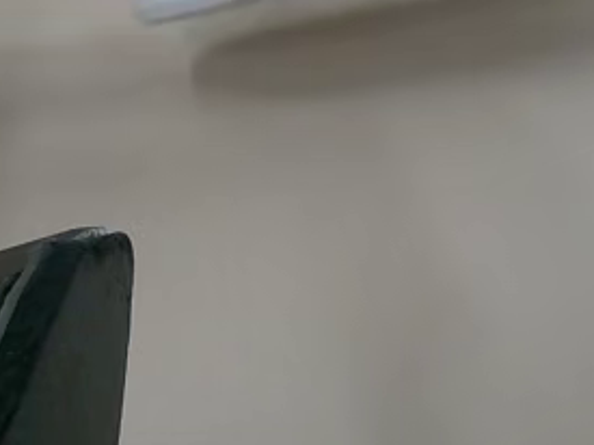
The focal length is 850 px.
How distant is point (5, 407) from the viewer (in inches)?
2.48

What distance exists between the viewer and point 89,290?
0.270 feet

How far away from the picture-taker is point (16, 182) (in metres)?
0.29

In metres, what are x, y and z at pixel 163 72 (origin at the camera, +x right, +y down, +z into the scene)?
(-0.056, -0.062, 0.345)

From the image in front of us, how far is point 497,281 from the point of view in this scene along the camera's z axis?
223 mm

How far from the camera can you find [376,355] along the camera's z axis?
207 millimetres

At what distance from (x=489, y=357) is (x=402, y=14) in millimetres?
211

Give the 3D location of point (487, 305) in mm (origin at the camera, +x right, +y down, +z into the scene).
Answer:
(49, 21, 216)

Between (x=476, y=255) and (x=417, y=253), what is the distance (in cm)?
1.6

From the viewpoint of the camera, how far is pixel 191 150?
29.7 cm

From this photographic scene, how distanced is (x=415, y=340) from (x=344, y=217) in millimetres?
56

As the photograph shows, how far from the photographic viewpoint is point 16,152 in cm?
30.7

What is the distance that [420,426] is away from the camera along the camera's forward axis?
0.19m

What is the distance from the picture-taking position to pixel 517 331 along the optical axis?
0.21m

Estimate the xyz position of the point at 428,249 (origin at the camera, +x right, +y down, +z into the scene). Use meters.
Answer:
(0.037, 0.007, 0.237)
